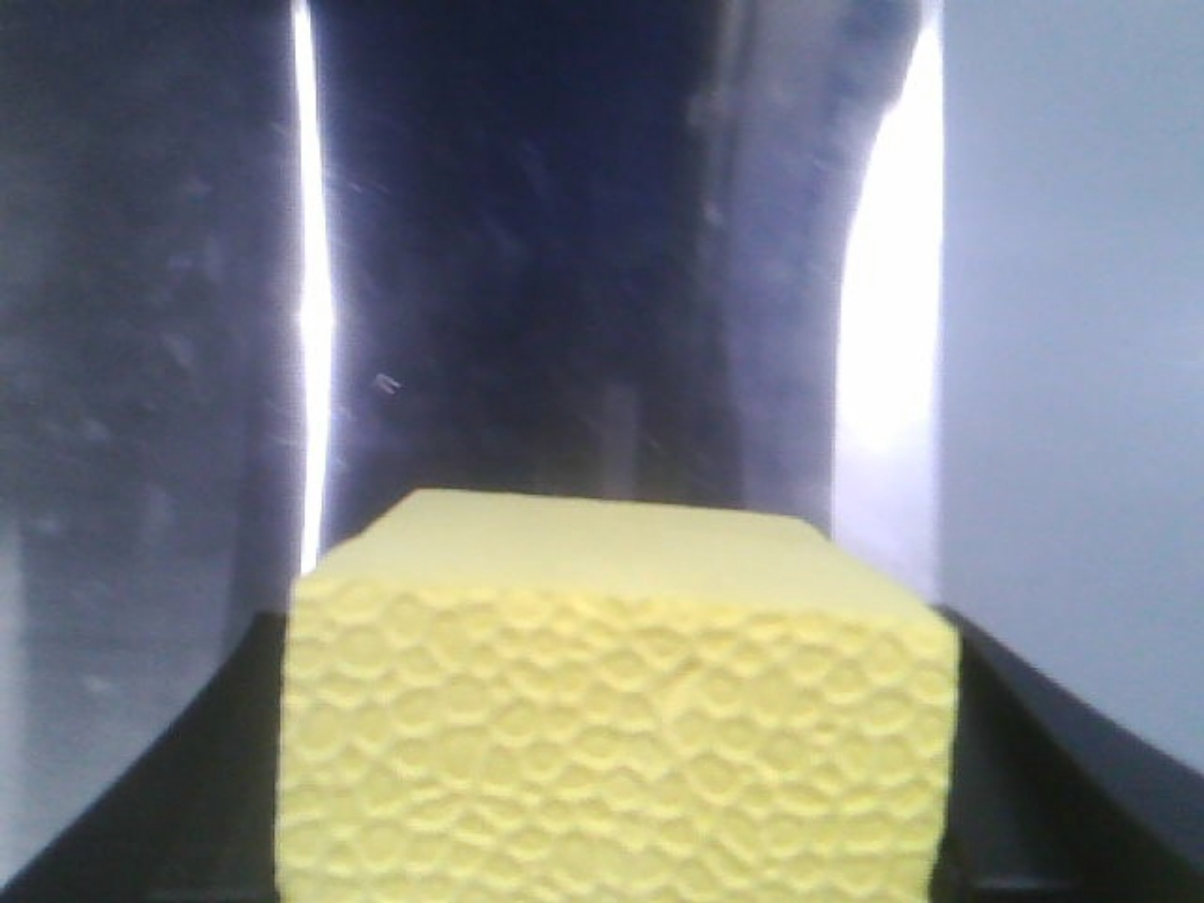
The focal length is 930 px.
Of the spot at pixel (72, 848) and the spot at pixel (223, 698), the spot at pixel (223, 698) is lower.
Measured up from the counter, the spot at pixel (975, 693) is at 0.085m.
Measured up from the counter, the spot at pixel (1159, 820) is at 0.115m.
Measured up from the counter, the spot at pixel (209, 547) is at 0.000m.
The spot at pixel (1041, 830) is 0.101m above the counter.
